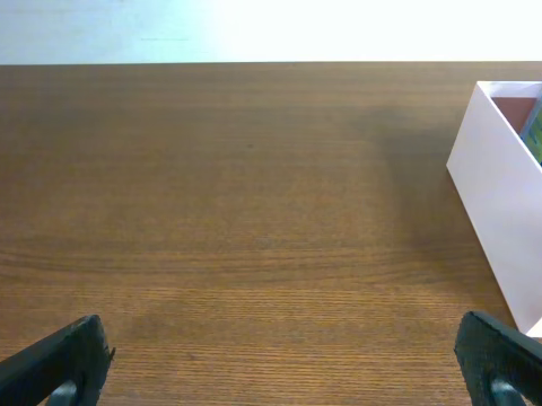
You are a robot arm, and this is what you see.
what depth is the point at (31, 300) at about 28.1 cm
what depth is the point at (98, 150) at about 42.6 cm
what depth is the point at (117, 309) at about 27.1 cm
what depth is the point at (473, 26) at about 53.4 cm
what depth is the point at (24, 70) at about 60.5 cm
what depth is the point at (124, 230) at about 33.0 cm
